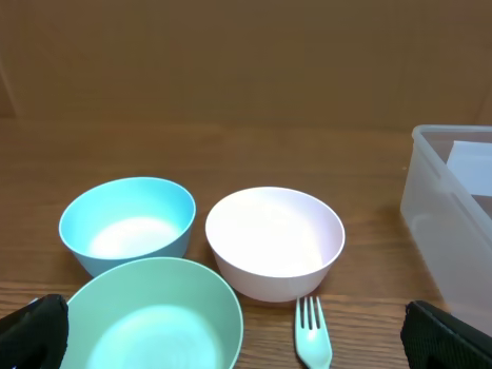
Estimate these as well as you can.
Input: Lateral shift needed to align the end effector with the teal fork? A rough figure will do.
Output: 2 in right.
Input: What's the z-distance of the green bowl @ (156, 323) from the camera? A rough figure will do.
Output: 10 in.
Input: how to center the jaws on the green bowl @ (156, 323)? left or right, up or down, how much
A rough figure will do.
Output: 2 in left and 5 in down.
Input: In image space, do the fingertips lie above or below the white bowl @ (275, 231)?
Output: Below.
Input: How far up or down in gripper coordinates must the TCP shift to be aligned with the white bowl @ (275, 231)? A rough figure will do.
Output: 5 in down.
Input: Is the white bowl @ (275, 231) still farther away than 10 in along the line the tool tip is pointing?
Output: No.
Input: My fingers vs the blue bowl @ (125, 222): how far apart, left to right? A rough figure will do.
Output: 5 in left.
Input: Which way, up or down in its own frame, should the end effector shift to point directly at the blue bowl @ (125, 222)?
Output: Down.
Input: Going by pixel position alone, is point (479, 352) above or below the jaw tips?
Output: Below.
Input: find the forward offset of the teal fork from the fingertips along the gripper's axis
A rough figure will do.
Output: 4 in.
